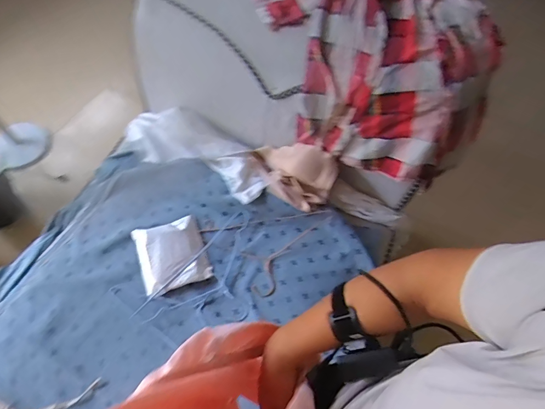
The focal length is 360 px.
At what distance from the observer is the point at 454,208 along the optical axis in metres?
1.283

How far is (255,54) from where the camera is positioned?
3.176 feet

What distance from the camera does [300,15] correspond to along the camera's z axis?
87.1cm

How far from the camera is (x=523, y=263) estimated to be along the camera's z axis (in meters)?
0.272

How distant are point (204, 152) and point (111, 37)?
1166 millimetres

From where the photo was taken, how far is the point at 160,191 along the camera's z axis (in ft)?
3.439

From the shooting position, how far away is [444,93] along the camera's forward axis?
837mm

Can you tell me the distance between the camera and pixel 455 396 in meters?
0.235

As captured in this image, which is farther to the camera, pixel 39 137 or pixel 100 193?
pixel 39 137

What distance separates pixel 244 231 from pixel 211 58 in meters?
0.487

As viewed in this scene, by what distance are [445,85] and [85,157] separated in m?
1.662

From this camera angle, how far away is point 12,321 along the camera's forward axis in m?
0.871

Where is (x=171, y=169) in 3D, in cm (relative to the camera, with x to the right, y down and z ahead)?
(-29.7, -10.4, 104.9)

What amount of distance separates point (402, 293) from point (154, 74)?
3.325ft

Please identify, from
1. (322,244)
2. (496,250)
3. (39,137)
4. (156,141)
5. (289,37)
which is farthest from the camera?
(39,137)

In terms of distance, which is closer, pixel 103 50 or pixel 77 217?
pixel 77 217

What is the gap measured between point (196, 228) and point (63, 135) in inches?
52.86

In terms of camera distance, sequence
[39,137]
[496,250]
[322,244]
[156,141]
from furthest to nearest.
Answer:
[39,137]
[156,141]
[322,244]
[496,250]

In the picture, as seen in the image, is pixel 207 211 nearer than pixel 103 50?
Yes

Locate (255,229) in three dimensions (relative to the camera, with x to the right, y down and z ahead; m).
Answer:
(-0.049, 0.071, 1.020)

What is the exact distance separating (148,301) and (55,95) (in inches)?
59.48

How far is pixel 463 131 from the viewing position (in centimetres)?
99.1

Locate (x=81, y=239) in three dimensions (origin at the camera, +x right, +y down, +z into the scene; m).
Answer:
(-0.537, 0.100, 1.005)
